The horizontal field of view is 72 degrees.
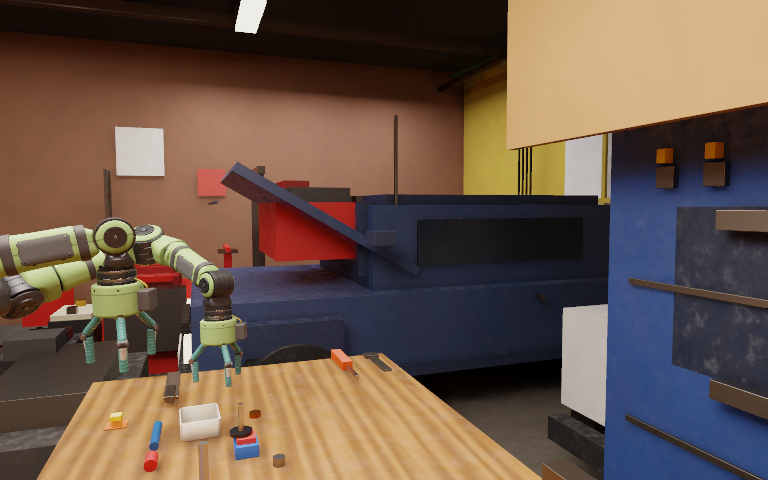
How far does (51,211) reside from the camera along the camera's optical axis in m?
6.396

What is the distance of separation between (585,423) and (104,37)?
262.37 inches

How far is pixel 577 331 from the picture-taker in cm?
260.5

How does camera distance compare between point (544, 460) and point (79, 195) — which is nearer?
point (544, 460)

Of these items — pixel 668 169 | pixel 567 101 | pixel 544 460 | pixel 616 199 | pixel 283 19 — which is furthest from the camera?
pixel 283 19

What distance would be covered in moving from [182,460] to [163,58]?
21.900 ft

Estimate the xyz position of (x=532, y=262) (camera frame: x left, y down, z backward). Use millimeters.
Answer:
(-1045, 158, -3713)

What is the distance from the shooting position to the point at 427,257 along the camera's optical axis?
3421 mm

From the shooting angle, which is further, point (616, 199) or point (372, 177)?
point (372, 177)

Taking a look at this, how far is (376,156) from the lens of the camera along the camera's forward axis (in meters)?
7.745

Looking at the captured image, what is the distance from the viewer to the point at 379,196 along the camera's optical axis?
3.468 metres

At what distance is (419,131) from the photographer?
26.085ft

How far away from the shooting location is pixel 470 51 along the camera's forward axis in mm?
6584

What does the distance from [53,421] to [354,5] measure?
4.672 metres

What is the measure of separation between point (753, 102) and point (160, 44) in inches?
275.08

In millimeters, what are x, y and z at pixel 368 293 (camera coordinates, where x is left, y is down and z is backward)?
(95, 328, -3232)

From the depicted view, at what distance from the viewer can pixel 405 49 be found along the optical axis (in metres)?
6.895

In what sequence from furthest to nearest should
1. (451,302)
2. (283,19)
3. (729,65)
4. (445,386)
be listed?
(283,19)
(445,386)
(451,302)
(729,65)

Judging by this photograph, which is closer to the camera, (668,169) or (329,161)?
(668,169)

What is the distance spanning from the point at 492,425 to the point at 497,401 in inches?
17.05

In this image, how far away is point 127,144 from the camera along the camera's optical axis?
21.640ft

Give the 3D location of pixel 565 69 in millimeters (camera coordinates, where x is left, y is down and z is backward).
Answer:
(-540, -508, -1570)

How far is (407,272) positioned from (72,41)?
5560 millimetres
